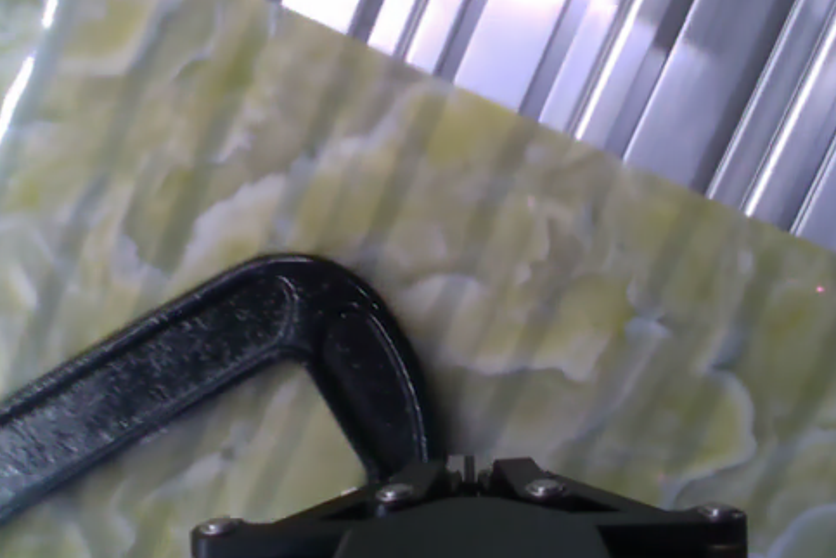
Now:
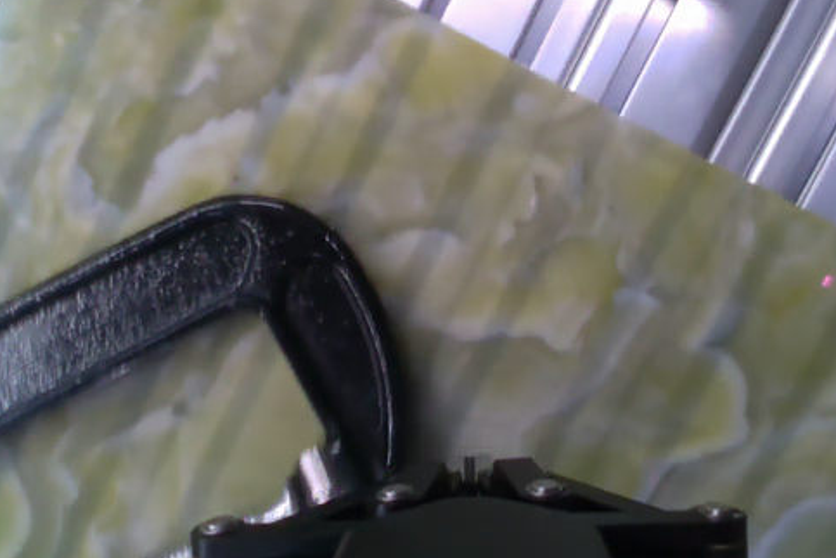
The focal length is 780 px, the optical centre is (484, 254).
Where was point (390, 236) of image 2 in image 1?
[416, 283]
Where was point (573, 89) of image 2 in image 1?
[579, 137]
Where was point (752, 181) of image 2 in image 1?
[748, 213]
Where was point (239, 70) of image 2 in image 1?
[270, 137]
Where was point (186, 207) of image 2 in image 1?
[226, 267]
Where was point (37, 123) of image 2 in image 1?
[82, 196]
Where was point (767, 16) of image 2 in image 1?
[753, 63]
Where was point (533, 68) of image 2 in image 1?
[541, 120]
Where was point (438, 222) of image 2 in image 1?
[460, 268]
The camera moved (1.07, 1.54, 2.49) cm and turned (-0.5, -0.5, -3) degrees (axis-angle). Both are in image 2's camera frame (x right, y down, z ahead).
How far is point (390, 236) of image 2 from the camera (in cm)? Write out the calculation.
In image 1: (416, 283)
Lens distortion: small
Corrected for the turn = (416, 283) rotated by (0.5, 0.5, 3) degrees = (422, 273)
Shift in y = 273 - 236 = 37 px
Pixels from centre = 273 - 254 = 19 px
Depth = (focal length · move down - pixels from centre · move ahead) / shift = (780 · 1.54 - 19 · 2.49) / 37 = (1201.2 - 47.31) / 37 = 1153.89 / 37 = 31.2 cm
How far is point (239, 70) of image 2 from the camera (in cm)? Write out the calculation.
In image 1: (270, 137)
Lens distortion: small
Corrected for the turn = (270, 137) rotated by (0.5, 0.5, 3) degrees = (284, 119)
Shift in y = 119 - 70 = 49 px
Pixels from centre = 119 - 254 = -135 px
Depth = (focal length · move down - pixels from centre · move ahead) / shift = (780 · 1.54 - (-135) · 2.49) / 49 = (1201.2 - (-336.15)) / 49 = 1537.35 / 49 = 31.4 cm
